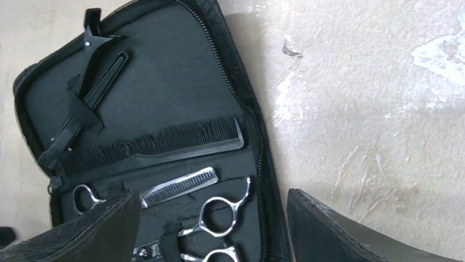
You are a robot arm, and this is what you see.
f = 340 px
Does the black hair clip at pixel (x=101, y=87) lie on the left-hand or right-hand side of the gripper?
Left!
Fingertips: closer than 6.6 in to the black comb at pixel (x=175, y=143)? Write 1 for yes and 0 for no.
1
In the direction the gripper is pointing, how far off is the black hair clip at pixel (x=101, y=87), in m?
0.11 m or so.
